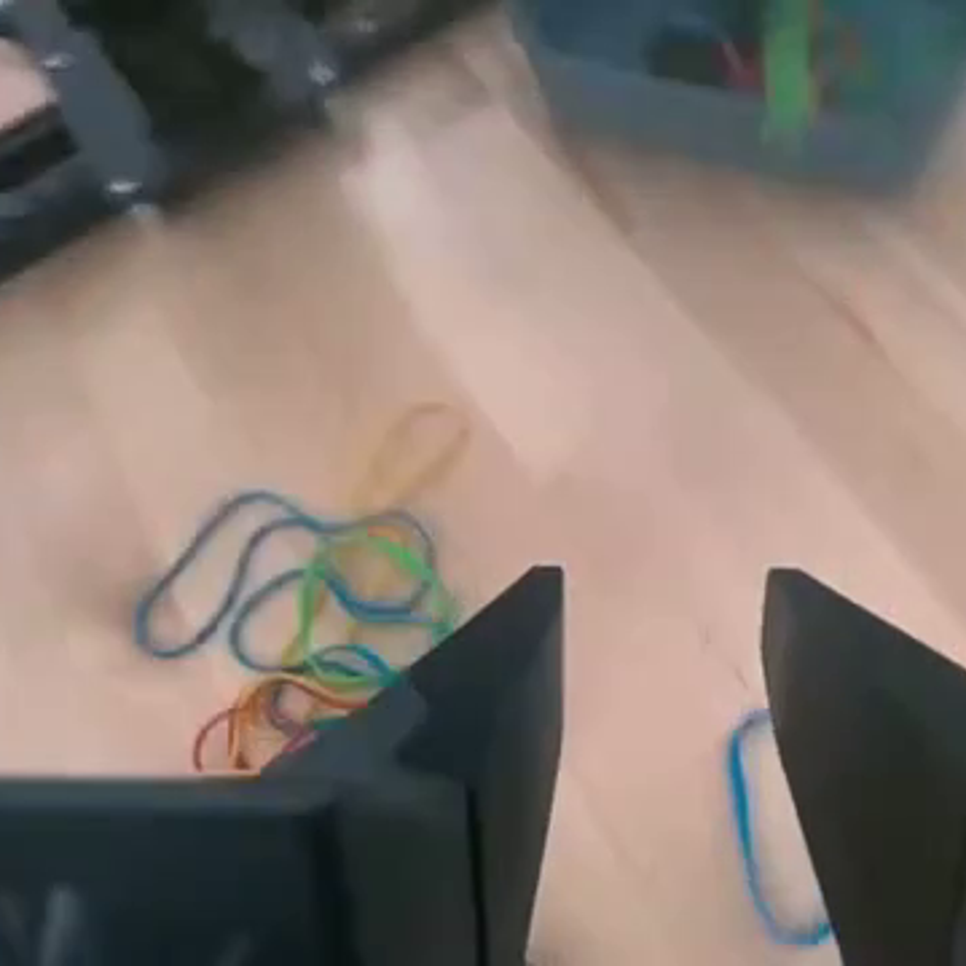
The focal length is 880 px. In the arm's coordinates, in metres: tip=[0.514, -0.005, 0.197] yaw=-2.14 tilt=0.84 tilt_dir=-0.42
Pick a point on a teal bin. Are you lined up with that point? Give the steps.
Teal bin: at (924, 41)
Going straight down, the gripper lands at: (714, 810)
Gap right in the picture ≈ 0.120 m
Gap up in the picture ≈ 0.328 m
Picture right, in the arm's axes = (cos(yaw), sin(yaw)) = (cos(-2.14), sin(-2.14)) = (-0.539, -0.842)
Picture up, in the arm's axes = (-sin(yaw), cos(yaw)) = (0.842, -0.539)
Move = gap right * picture right + gap up * picture up = 0.120 * (-0.539, -0.842) + 0.328 * (0.842, -0.539) = (0.211, -0.278) m
Goal = tip + move = (0.514, -0.005) + (0.211, -0.278) = (0.725, -0.283) m
Distance to move = sqrt(0.211^2 + (-0.278)^2) = 0.349 m
Lined up (within 0.02 m)? 0.349 >= 0.02, so no
